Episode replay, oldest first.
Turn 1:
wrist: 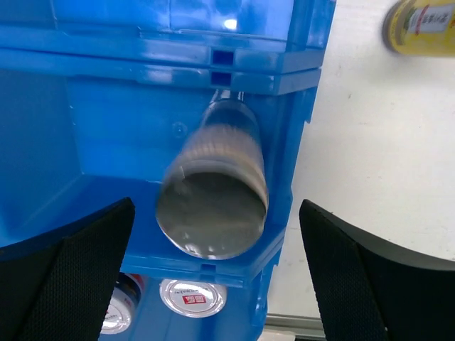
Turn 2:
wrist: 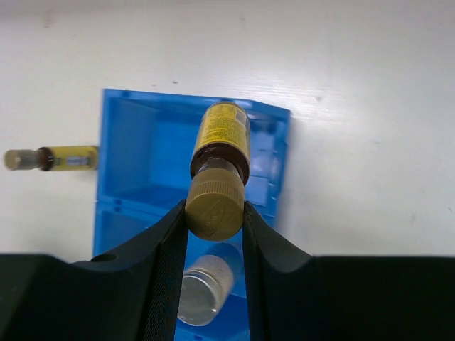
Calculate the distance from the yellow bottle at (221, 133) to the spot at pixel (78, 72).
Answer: 18.1 inches
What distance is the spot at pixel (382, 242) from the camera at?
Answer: 14.9 inches
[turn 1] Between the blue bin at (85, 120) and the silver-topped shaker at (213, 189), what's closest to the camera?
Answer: the silver-topped shaker
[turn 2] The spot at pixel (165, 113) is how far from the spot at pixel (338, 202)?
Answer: 11.9 inches
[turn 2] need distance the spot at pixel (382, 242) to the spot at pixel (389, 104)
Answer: 7.3 inches
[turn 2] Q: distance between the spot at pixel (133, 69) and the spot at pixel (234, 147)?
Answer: 15.2 inches
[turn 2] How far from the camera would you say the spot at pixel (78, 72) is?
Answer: 20.0 inches
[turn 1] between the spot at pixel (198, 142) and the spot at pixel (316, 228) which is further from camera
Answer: the spot at pixel (198, 142)
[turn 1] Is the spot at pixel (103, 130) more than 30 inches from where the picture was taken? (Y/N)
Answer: N
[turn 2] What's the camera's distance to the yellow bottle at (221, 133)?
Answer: 6.8 inches
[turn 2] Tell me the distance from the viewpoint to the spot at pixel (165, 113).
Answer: 18.0 inches
